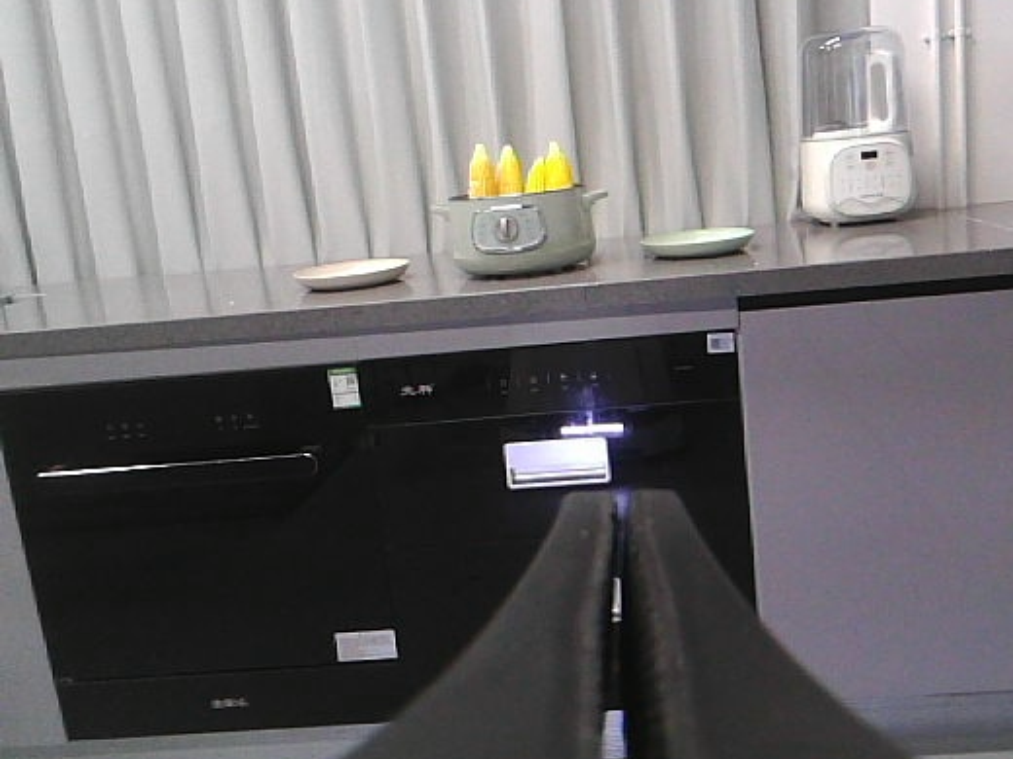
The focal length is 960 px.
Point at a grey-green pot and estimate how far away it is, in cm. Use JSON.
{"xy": [515, 232], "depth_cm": 152.0}
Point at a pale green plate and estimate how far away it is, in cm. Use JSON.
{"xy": [696, 242], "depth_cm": 170.2}
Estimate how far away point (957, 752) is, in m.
1.586
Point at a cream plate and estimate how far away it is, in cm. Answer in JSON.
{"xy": [351, 271], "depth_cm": 167.2}
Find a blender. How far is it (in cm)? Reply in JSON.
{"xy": [854, 127], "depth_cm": 185.0}
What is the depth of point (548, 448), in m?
1.508
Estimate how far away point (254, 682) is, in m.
1.612
